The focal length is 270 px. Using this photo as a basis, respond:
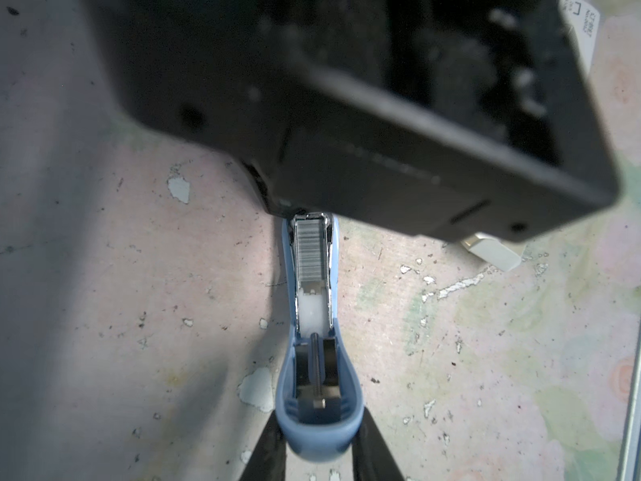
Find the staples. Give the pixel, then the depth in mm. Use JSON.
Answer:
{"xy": [309, 249], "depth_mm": 114}

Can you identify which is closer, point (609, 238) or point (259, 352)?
point (259, 352)

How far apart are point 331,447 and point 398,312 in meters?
0.088

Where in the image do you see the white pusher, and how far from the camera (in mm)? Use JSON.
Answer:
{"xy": [309, 310], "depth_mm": 112}

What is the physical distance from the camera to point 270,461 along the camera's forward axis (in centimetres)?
6.5

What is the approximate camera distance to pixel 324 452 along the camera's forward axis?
0.073m

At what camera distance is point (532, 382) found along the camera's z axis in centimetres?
16.5

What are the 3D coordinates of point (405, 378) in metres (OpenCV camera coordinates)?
(0.048, 0.073, 0.148)

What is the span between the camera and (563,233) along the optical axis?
0.176m

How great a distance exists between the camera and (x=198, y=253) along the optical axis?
5.17 inches

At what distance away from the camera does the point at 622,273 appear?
184 millimetres

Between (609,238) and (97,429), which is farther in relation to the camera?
(609,238)

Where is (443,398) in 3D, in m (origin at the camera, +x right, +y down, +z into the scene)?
(0.072, 0.086, 0.152)

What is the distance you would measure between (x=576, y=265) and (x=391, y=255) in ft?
0.428

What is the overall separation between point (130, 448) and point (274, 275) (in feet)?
0.329

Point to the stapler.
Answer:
(318, 400)

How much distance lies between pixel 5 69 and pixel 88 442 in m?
0.159

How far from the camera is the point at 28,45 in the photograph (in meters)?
0.125

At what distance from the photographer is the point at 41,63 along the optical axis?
4.92 inches

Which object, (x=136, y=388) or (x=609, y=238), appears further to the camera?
(x=609, y=238)
